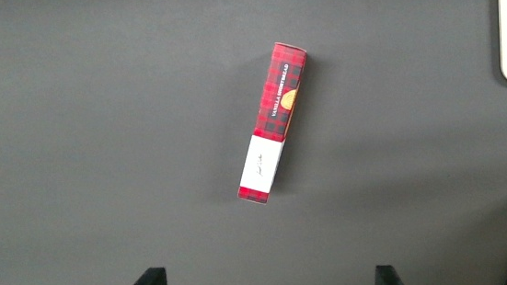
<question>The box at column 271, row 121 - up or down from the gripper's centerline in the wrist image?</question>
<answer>Up.</answer>
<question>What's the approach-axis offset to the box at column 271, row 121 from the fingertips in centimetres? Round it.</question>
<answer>About 32 centimeters.</answer>
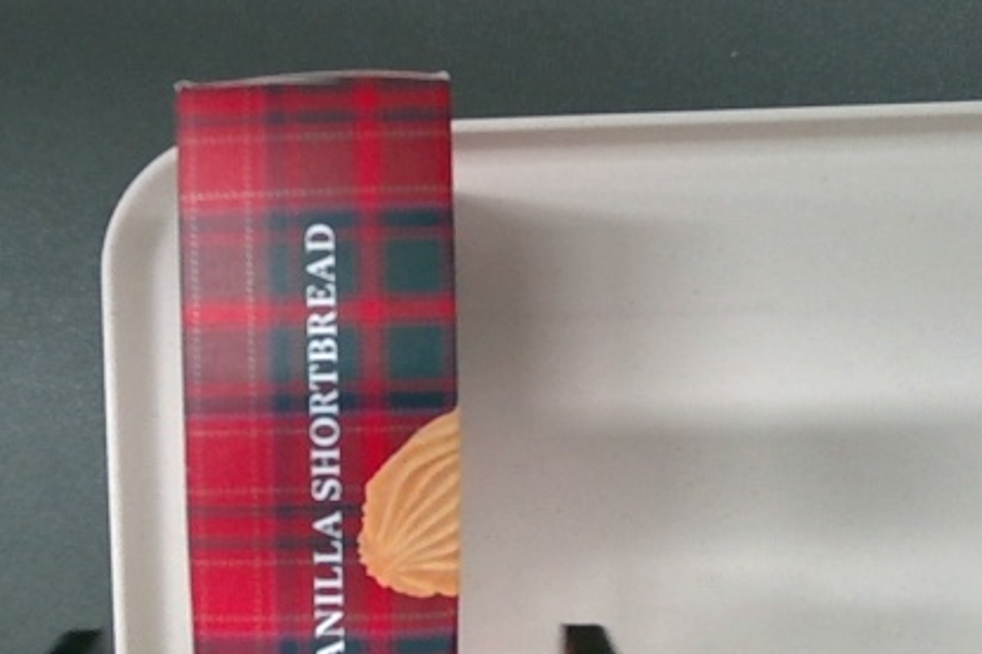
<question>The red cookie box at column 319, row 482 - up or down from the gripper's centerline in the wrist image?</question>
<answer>Up.</answer>
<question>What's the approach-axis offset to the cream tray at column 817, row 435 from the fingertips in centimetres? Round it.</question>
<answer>About 7 centimeters.</answer>
